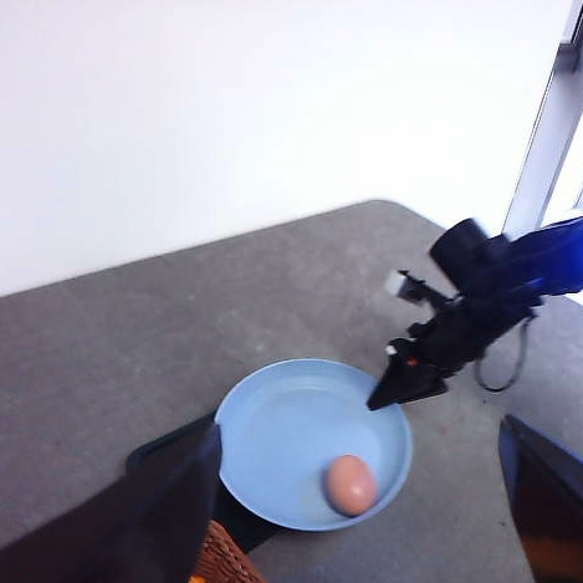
(1) With fingers that open to 2.7 inches, is the pinkish-brown egg at (351,490) narrow enough for the gripper to close around it? Answer yes or no.
Solution: Yes
(2) Where the pinkish-brown egg at (351,490) currently is, that's where the light-blue plate at (293,415) should go; what's the move in the camera's left/right, up/down and forward/back directions? Give it in inches. Round it.
Solution: 3 inches to the right / 2 inches down / 4 inches back
